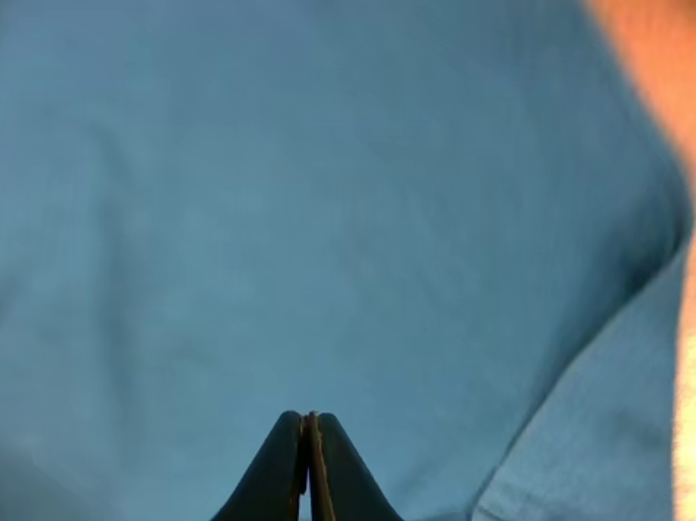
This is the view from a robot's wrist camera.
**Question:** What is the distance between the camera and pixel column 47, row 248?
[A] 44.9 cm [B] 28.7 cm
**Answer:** [B] 28.7 cm

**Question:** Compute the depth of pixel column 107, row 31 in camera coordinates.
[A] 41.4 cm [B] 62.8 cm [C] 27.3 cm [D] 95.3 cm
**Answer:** [C] 27.3 cm

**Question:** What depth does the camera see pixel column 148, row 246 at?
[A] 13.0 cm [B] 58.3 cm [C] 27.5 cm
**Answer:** [C] 27.5 cm

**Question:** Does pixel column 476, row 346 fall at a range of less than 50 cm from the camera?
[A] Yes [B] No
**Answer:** [A] Yes

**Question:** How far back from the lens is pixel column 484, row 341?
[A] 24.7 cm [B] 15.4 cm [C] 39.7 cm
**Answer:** [A] 24.7 cm

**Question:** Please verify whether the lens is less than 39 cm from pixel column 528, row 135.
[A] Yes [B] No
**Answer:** [A] Yes

